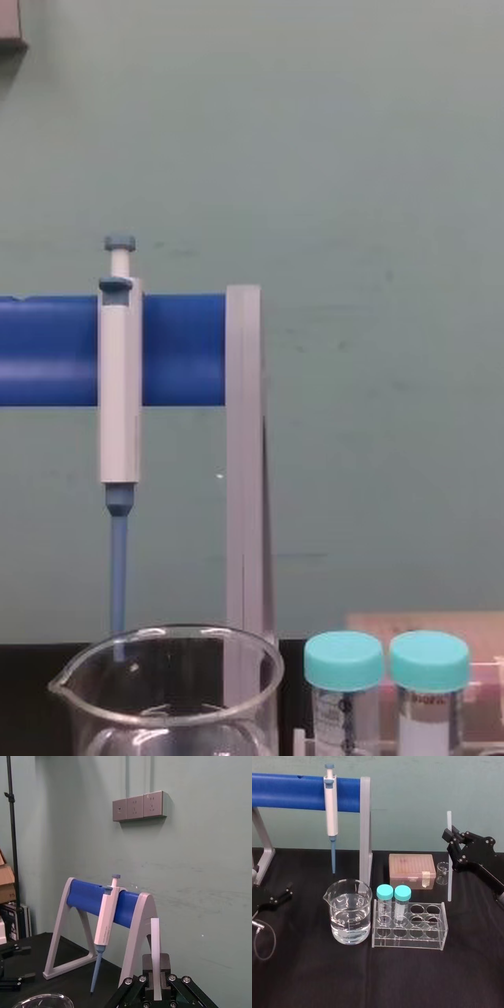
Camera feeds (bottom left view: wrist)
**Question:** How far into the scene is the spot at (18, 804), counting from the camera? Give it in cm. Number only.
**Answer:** 164.4

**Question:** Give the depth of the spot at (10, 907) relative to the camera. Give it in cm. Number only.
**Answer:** 166.8

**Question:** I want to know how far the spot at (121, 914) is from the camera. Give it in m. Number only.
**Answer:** 0.421

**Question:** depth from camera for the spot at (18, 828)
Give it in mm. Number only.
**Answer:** 1688

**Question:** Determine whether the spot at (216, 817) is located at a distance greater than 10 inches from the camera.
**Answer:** Yep

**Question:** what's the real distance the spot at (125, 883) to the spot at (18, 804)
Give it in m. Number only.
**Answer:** 1.228

